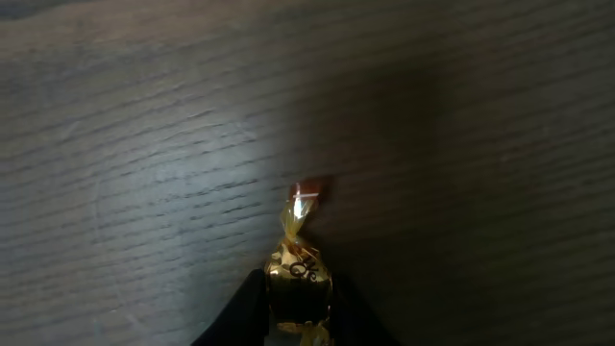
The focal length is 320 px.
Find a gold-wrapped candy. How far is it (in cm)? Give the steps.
Location: (295, 269)
Endpoints: (266, 268), (322, 262)
Apparent span = √((322 - 266)² + (268 - 262)²) = 56 px
True span ≈ 1.6 cm
Depth = focal length · true span / apparent span = 320 · 1.6 / 56 = 9.1 cm
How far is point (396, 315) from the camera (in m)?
0.102
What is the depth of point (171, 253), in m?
0.099
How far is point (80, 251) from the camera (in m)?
0.099
